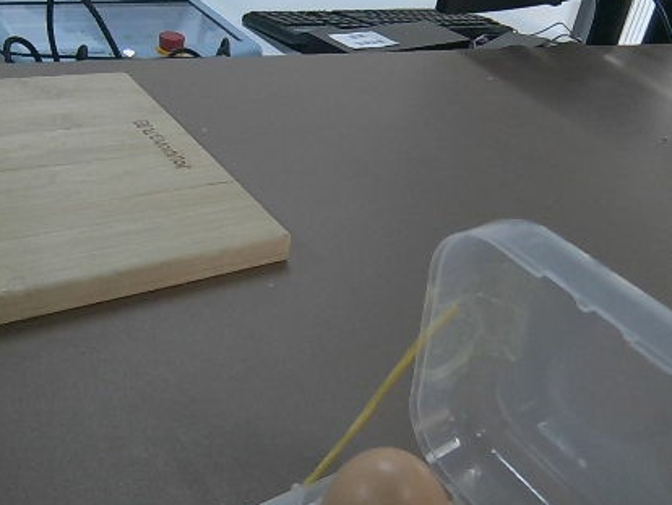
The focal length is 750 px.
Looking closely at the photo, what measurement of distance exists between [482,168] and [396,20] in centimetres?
61.2

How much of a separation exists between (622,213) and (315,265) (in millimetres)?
256

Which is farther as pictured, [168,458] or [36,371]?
[36,371]

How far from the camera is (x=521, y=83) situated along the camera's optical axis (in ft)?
2.52

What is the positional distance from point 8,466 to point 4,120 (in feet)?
0.86

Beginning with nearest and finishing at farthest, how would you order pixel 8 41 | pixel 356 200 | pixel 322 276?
1. pixel 322 276
2. pixel 356 200
3. pixel 8 41

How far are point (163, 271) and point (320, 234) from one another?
108 mm

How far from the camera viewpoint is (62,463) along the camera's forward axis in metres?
0.28

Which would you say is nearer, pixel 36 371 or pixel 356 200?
pixel 36 371

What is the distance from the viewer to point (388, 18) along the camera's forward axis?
1114 millimetres

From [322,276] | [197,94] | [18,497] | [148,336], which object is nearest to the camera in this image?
[18,497]

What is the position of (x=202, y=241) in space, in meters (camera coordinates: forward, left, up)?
(0.393, 0.069, 0.006)

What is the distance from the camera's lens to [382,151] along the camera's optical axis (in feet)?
1.86

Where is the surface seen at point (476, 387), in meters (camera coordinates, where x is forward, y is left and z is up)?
(0.290, -0.054, -0.052)

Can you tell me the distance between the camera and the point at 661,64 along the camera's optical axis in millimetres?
946

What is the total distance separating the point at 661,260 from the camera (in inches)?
19.51

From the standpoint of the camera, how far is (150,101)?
531 millimetres

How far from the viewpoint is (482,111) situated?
67.7cm

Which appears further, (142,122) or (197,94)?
(197,94)

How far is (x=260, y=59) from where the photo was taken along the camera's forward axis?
0.69 metres

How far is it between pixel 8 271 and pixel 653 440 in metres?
0.28

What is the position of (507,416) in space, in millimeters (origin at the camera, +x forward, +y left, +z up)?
(290, -66, -63)

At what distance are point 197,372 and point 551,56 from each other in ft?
2.27
